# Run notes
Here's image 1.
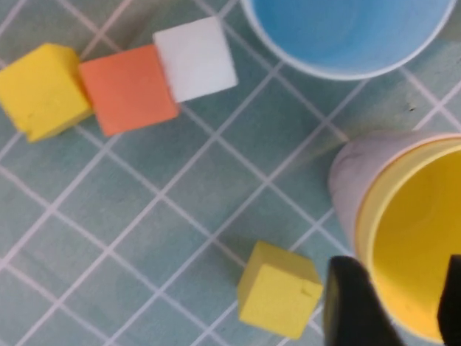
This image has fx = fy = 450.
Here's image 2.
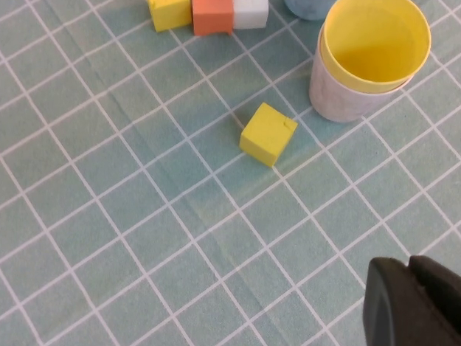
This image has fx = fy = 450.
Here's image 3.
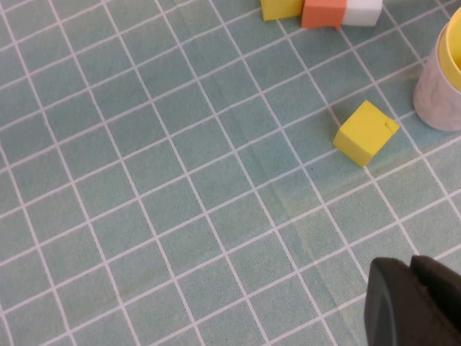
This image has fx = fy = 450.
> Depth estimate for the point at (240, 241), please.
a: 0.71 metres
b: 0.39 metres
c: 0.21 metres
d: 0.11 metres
b: 0.39 metres
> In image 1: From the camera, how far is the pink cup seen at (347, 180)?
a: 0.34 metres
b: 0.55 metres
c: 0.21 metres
c: 0.21 metres
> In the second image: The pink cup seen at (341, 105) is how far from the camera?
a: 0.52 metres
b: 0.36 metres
b: 0.36 metres
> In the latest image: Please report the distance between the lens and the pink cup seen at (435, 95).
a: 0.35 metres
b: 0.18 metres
a: 0.35 metres
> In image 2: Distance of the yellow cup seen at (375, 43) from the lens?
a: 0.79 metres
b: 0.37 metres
b: 0.37 metres
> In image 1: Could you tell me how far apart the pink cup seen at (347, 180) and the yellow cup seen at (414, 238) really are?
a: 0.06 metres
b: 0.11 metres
a: 0.06 metres
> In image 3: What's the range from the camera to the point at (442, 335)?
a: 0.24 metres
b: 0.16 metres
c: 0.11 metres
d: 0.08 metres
d: 0.08 metres
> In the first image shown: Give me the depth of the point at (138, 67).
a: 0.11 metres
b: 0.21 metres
b: 0.21 metres
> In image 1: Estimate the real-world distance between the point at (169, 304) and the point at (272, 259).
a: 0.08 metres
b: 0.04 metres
a: 0.08 metres
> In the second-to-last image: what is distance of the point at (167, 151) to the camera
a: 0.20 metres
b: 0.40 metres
b: 0.40 metres
